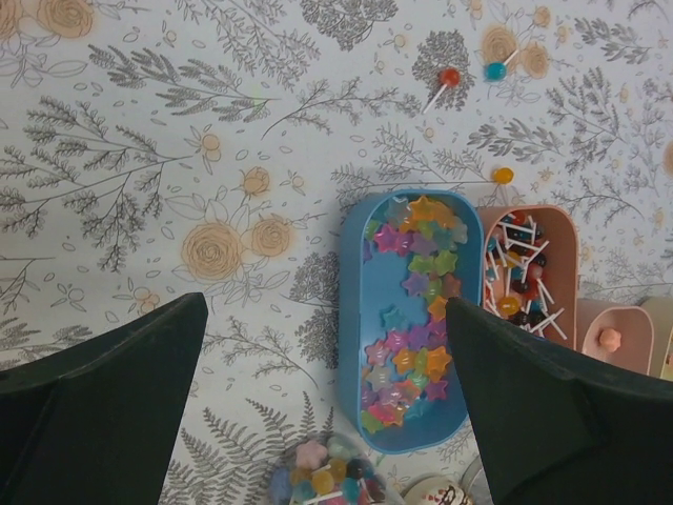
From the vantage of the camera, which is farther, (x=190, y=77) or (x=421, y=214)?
(x=421, y=214)

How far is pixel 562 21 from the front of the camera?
368 mm

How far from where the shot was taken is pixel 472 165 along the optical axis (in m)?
0.347

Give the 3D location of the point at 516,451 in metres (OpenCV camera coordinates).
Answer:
(0.044, 0.046, 0.095)

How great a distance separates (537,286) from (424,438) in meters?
0.165

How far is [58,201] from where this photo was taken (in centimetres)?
24.1

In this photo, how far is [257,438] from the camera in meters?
0.301

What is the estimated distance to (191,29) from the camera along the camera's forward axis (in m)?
0.258

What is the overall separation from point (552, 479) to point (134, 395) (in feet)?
0.303

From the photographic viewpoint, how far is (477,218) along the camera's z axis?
0.982ft

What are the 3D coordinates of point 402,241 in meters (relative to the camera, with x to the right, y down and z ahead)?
(0.055, -0.011, 0.310)

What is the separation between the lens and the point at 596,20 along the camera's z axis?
383 millimetres

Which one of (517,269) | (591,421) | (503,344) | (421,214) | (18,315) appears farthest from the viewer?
(517,269)

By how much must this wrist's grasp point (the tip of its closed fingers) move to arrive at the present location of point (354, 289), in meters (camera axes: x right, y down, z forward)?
(0.019, 0.005, 0.130)

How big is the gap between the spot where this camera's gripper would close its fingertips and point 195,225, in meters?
0.153

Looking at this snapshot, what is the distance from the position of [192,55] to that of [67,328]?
18.7 cm

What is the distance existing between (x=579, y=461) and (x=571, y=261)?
0.320 meters

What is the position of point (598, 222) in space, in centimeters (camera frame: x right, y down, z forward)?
(27.2, -3.4, 41.0)

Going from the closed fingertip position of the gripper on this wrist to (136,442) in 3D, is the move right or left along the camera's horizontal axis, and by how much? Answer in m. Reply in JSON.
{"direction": "left", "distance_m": 0.045}

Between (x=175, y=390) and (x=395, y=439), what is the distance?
0.233 m

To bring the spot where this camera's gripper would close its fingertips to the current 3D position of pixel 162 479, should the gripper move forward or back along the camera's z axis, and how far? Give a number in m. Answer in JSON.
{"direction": "back", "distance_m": 0.035}

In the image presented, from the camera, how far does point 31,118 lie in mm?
232

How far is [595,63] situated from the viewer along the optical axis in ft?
1.271

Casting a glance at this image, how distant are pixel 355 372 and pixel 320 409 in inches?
2.31

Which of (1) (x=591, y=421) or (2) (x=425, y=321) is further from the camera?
(2) (x=425, y=321)

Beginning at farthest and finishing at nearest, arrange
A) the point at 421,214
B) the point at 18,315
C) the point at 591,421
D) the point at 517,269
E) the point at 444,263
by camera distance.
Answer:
1. the point at 517,269
2. the point at 444,263
3. the point at 421,214
4. the point at 18,315
5. the point at 591,421
